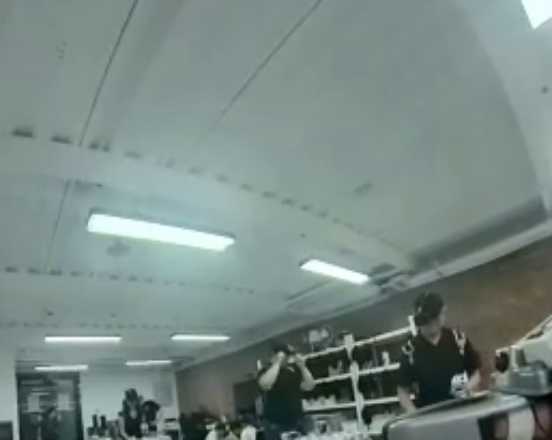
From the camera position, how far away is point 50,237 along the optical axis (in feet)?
8.398

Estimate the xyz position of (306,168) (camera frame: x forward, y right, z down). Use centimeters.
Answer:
(280.3, 23.9, -40.8)

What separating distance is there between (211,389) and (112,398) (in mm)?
1751

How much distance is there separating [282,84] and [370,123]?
765 mm

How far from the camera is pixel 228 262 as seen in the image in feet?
12.903

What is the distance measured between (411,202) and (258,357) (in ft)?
10.852

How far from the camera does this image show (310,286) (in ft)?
17.031

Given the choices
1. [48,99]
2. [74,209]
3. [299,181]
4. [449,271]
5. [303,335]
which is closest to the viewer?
[48,99]

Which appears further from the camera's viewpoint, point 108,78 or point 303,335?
point 303,335

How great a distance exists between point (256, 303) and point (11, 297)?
12.376 feet

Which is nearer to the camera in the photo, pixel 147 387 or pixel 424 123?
pixel 424 123

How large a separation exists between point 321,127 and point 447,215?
2.346m

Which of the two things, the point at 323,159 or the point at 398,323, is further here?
the point at 398,323

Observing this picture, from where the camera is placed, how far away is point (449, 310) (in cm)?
438.6

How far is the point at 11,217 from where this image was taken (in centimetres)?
216.9

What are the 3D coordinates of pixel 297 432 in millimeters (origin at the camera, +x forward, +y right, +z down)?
(2774, 331, 1999)

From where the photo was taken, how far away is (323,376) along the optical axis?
477.0 centimetres

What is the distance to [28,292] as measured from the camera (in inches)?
125.75

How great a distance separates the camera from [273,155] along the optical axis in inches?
101.83

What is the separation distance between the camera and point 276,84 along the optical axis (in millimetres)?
2054

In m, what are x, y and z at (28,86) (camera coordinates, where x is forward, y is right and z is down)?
(1.480, -1.204, -0.828)

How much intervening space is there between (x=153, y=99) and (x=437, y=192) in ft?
9.276

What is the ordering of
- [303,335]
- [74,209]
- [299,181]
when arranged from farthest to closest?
[303,335] → [299,181] → [74,209]
